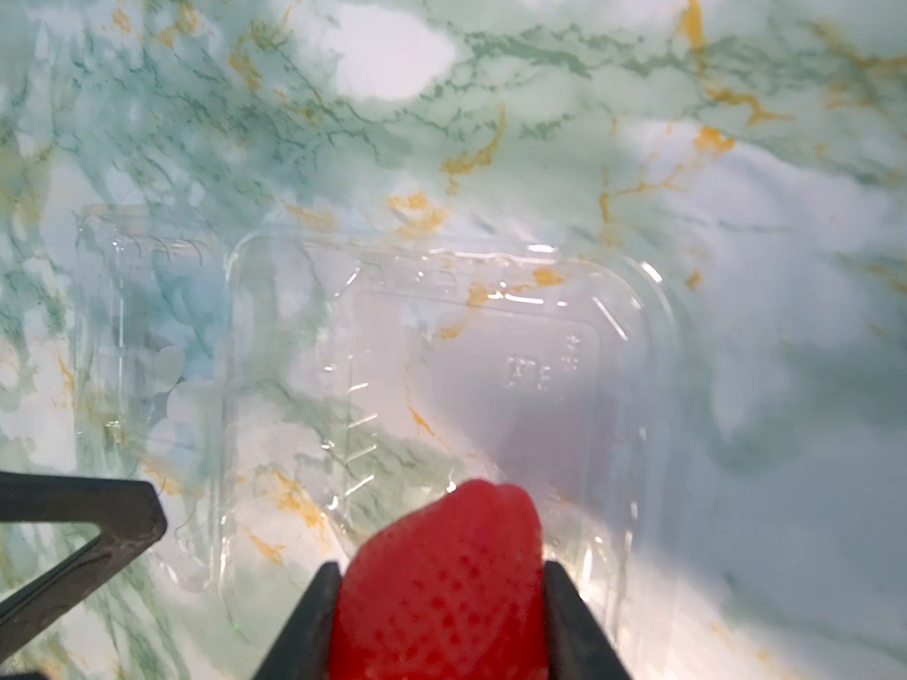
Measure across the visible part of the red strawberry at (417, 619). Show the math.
Real size ≈ 3.5 cm
Edges: (335, 619), (545, 619)
Size in the image = 545 - 335 = 210 px
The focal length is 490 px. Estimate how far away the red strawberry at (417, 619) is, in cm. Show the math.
Distance from the camera = focal length * real size / size in the image = 490 * 3.5 / 210 = 8.2 cm
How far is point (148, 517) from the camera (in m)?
0.135
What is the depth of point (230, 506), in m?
0.163
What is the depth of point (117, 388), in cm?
19.1
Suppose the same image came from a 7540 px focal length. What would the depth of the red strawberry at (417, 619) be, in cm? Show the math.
Distance from the camera = focal length * real size / size in the image = 7540 * 3.5 / 210 = 125.7 cm
